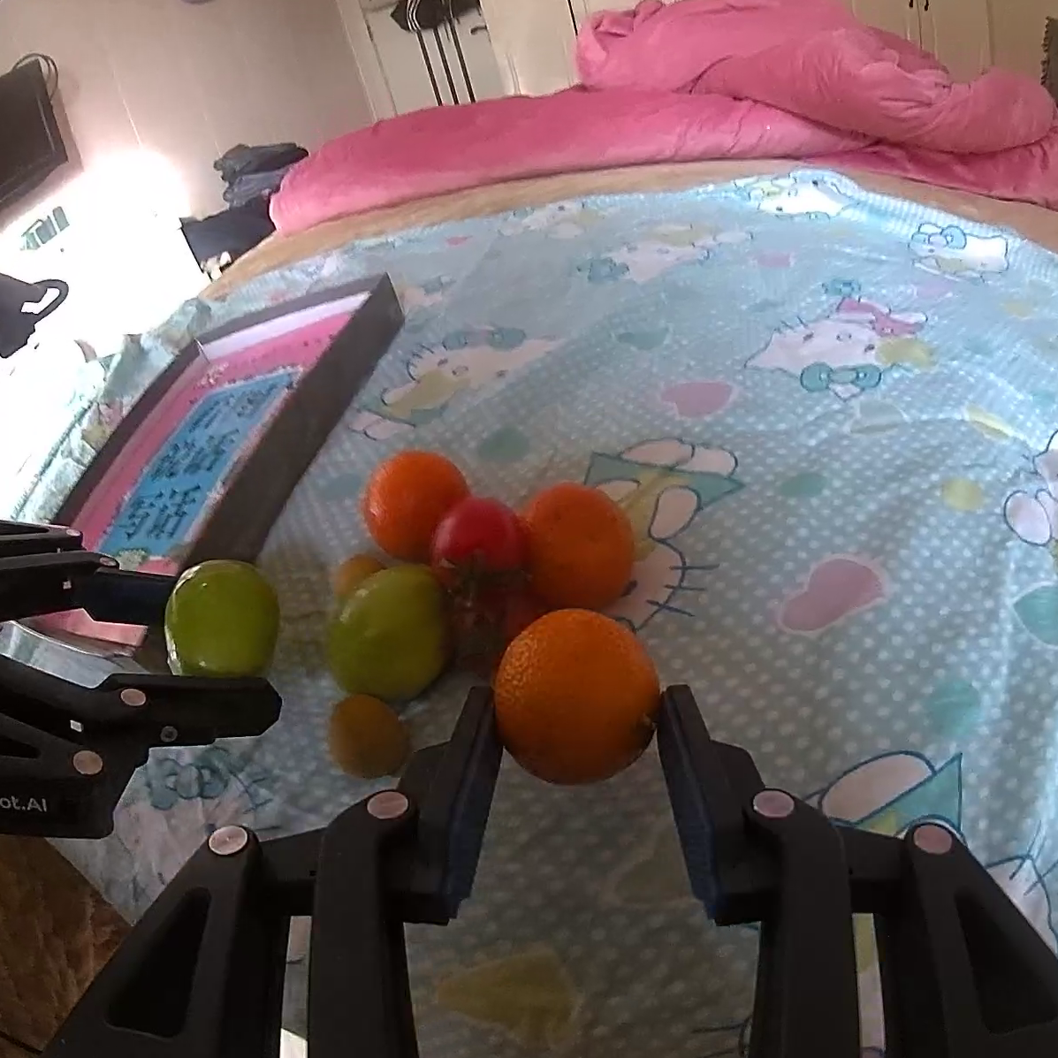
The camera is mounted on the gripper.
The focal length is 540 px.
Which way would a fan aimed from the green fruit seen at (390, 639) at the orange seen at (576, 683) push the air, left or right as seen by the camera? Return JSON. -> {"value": "right"}
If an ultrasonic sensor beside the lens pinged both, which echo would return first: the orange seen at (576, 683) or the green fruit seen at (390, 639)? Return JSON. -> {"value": "the orange"}
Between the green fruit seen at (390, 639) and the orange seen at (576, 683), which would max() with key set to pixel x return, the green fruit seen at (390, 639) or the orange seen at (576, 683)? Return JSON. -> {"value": "the orange"}
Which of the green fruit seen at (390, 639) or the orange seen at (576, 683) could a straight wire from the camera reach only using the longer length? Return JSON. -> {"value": "the green fruit"}
